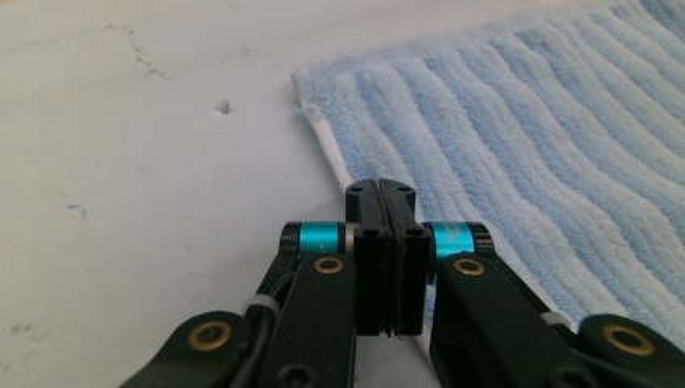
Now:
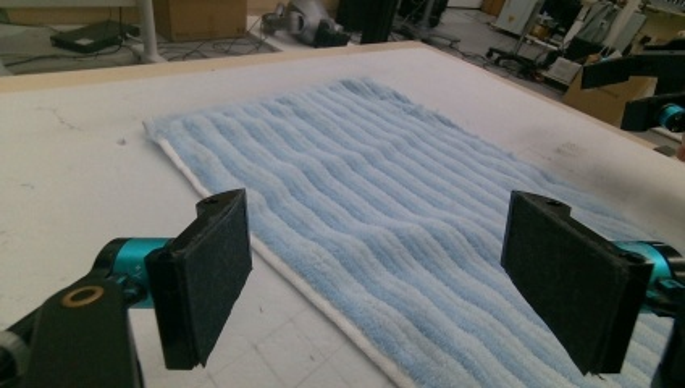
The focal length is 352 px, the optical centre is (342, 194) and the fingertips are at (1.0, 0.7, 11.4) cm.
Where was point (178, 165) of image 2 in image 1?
[343, 185]
